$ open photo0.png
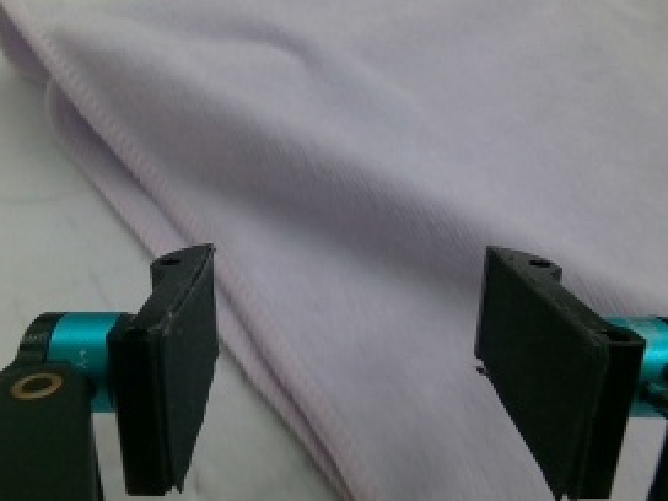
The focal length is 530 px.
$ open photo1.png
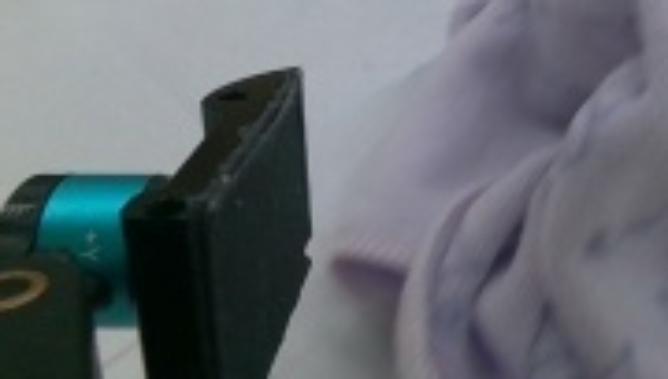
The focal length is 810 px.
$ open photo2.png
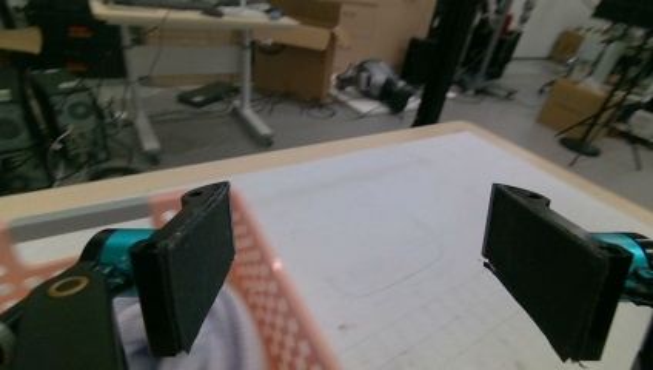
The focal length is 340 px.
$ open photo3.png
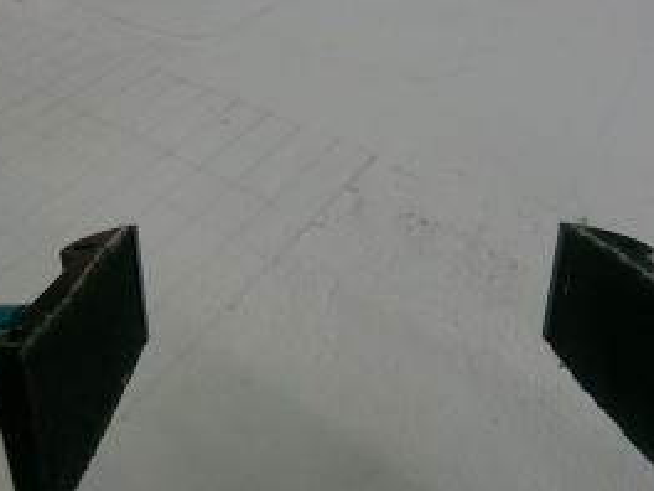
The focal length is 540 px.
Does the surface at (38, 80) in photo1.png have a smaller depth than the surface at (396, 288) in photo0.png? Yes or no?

no

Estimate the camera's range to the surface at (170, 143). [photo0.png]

~16.8 centimetres

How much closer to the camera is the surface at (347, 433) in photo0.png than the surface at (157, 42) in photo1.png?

19.7 centimetres

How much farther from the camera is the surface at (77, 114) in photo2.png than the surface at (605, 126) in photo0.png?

112.8 centimetres

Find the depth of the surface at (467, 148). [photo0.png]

~21.2 centimetres

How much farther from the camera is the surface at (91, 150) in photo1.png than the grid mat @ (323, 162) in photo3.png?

3.9 centimetres

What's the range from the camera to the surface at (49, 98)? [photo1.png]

~28.1 centimetres

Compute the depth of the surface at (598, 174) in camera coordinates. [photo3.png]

~22.5 centimetres

